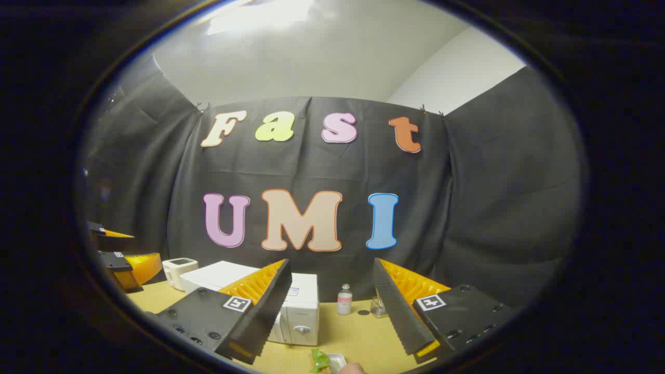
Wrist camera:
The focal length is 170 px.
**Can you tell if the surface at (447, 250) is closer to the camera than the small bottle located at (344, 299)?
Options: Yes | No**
No

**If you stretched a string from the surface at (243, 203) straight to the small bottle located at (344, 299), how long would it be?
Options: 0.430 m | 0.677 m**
0.677 m

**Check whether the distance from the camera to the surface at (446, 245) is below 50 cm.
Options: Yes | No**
No

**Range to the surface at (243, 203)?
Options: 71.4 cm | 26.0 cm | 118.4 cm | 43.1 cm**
71.4 cm

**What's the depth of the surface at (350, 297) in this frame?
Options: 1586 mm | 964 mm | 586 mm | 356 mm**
586 mm

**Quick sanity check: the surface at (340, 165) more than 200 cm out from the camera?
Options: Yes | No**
No

